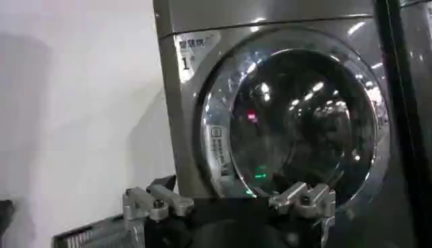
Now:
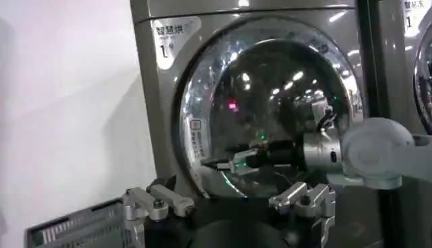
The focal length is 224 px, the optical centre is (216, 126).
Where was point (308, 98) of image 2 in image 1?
[329, 109]
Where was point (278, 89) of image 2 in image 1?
[298, 100]
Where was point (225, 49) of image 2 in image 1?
[243, 60]
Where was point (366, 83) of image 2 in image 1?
[391, 96]
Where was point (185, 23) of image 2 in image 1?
[206, 36]
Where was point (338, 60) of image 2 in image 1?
[361, 71]
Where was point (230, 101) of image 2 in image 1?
[249, 111]
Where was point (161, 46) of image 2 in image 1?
[183, 58]
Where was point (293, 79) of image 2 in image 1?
[314, 89]
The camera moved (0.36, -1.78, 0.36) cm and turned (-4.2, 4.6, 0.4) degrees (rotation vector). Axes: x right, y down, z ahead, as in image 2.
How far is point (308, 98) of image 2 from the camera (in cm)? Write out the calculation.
In image 1: (329, 109)
Lens distortion: small
With the camera's turn undone = (329, 109) rotated by (4.2, -4.6, -0.4) degrees = (308, 93)
Disparity in y = 93 - 98 = -5 px, too small to triangulate
Depth by eye ~ 64.7 cm
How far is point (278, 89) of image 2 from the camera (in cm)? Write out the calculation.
In image 1: (298, 100)
Lens distortion: small
With the camera's turn undone = (298, 100) rotated by (4.2, -4.6, -0.4) degrees = (279, 84)
Disparity in y = 84 - 89 = -5 px, too small to triangulate
Depth by eye ~ 63.2 cm
